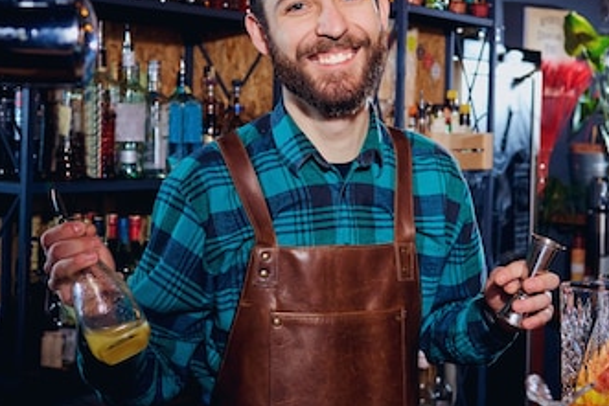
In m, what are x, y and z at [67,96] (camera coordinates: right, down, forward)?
(-0.63, -0.28, 2.84)

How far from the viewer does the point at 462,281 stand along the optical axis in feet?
7.03

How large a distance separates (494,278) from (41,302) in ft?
5.52

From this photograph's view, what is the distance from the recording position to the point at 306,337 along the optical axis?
1.85 metres

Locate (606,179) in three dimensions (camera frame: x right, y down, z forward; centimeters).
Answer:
(154, -12, 549)

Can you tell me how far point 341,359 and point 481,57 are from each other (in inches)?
121

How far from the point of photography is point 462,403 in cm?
448

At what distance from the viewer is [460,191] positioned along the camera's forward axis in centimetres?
215

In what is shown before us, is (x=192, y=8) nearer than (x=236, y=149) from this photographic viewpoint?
No

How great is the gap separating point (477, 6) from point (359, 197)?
2510 mm

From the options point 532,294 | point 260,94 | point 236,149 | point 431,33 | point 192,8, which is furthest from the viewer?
point 431,33

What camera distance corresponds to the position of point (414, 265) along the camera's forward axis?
1.96 meters

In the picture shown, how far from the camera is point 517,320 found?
167 cm

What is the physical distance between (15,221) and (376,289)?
5.00ft

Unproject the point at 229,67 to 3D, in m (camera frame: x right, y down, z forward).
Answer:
(-0.25, -0.46, 3.60)

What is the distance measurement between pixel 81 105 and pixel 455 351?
1.35 metres

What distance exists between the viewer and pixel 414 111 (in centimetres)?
434

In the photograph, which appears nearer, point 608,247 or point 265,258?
point 265,258

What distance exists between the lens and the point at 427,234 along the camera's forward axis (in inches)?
82.5

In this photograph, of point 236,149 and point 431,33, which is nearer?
point 236,149

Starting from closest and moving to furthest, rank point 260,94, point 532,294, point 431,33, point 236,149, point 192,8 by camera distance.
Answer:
point 532,294 < point 236,149 < point 192,8 < point 260,94 < point 431,33

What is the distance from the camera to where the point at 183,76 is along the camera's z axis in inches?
130

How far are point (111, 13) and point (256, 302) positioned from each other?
4.86 feet
